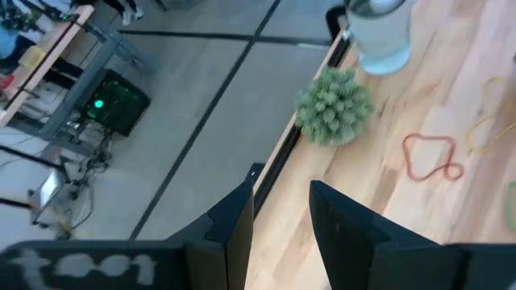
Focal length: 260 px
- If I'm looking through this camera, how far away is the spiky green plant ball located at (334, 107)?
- 45.5 centimetres.
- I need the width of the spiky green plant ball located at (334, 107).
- 12.9 centimetres.
